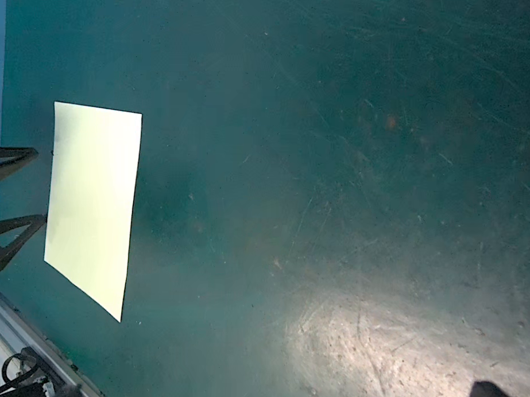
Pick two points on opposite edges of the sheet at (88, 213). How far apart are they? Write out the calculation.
Real size ≈ 19.7 cm
Opposite edges: (81, 289), (99, 107)
Apparent size = √((99 − 81)² + (289 − 107)²) = 183 px
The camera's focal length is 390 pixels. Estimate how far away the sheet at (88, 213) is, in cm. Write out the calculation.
Distance from the camera = focal length × real size / apparent size = 390 × 19.7 / 183 = 42.0 cm
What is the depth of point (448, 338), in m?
0.19
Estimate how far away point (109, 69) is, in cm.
40.6
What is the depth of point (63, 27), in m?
0.48
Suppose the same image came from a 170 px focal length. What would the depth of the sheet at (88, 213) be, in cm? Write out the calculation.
Distance from the camera = focal length × real size / apparent size = 170 × 19.7 / 183 = 18.3 cm
